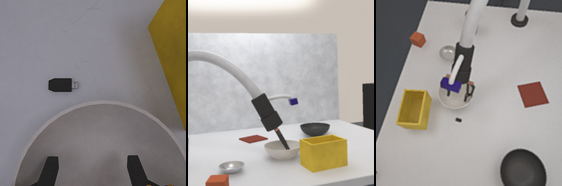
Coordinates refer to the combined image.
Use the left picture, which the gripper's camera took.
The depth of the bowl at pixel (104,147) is 18.0 cm.
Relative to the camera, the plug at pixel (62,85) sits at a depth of 18.9 cm.
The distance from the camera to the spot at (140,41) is 20.9 cm.
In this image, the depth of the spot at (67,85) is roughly 18.9 cm.
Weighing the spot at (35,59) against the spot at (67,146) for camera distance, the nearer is the spot at (67,146).
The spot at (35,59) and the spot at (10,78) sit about 3.5 cm from each other.
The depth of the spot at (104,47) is 20.6 cm.
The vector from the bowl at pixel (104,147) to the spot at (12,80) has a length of 12.5 cm.
